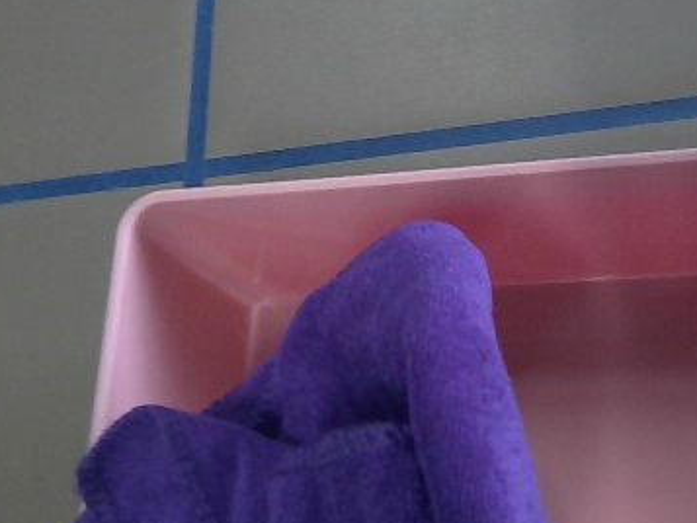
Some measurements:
point (30, 10) distance to camera (metres) ... 0.501
point (12, 198) to point (38, 389) straight line (metres) ... 0.101
more distant: point (198, 395) or point (38, 389) ... point (38, 389)
point (114, 172) depth (from camera) (metres) ... 0.453
